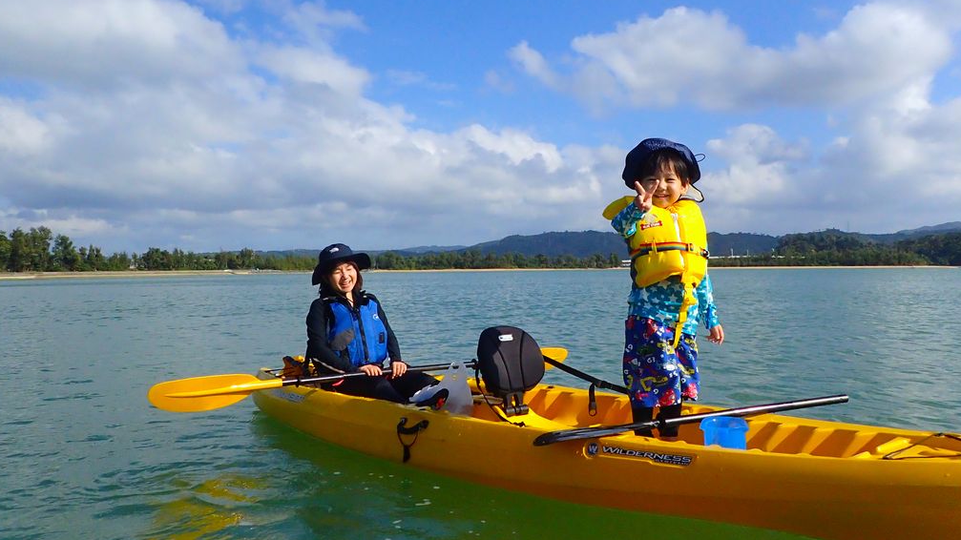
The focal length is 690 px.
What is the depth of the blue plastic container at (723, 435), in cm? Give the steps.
Edge pixels: (700, 428), (748, 428)
Physical size ~ 38.5 cm
Size in pixels = 748 - 700 = 48 px
Distance = focal length * physical size / size in pixels = 690 * 38.5 / 48 = 553.4 cm
